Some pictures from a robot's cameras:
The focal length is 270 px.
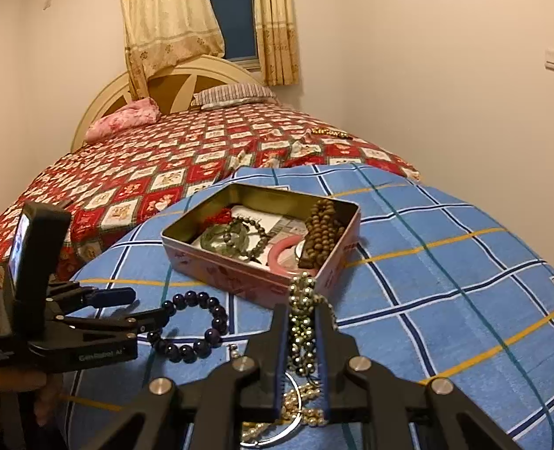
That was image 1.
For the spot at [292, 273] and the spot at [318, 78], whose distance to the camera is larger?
spot at [318, 78]
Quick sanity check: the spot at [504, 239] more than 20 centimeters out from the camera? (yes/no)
yes
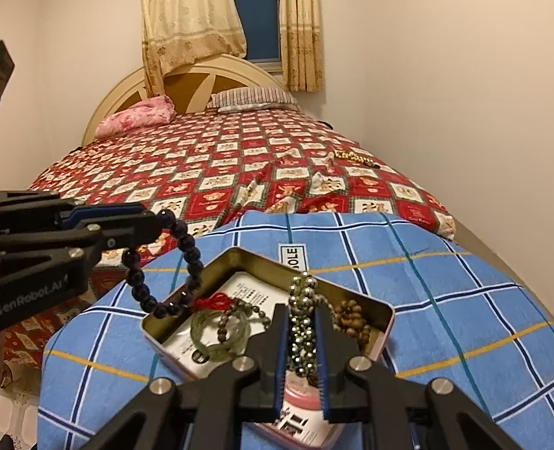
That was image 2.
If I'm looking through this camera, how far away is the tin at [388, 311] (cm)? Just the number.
22.1
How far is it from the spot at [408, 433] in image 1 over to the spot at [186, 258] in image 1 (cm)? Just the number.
27.1
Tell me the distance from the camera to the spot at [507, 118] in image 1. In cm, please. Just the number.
79.4
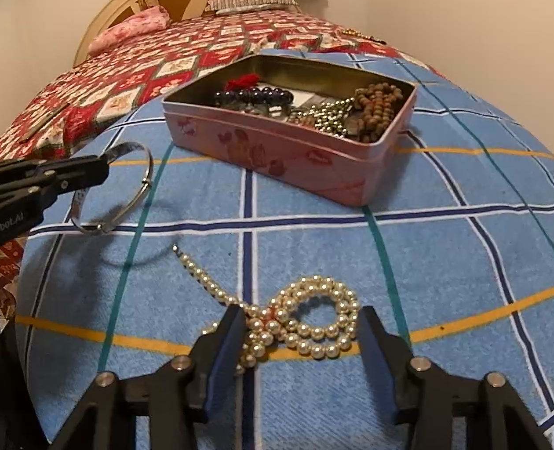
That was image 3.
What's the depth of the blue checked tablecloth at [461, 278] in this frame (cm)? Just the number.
12.6
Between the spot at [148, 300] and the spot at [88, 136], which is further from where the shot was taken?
spot at [88, 136]
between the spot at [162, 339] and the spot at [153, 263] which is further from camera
spot at [153, 263]
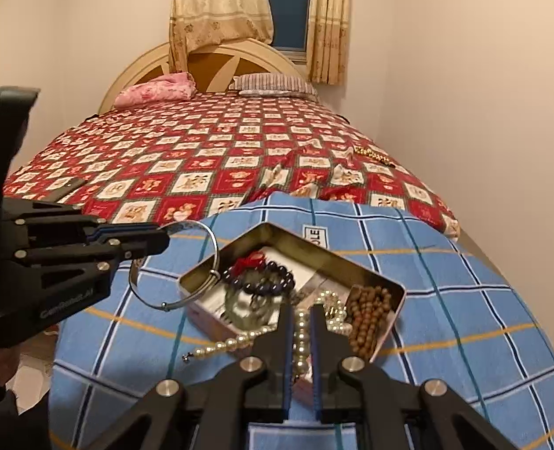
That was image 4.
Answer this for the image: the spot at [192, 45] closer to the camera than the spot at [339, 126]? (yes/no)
no
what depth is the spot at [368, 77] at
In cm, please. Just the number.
205.0
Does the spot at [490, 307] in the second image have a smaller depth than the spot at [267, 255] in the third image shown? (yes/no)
no
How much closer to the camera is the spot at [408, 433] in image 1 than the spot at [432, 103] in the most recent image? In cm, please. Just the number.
141.8
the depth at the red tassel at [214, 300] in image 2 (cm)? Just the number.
26.3
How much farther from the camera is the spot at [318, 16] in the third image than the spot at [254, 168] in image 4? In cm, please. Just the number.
120.1
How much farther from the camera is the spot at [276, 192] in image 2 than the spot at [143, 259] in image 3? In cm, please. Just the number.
36.9
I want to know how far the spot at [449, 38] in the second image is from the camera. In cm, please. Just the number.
99.7
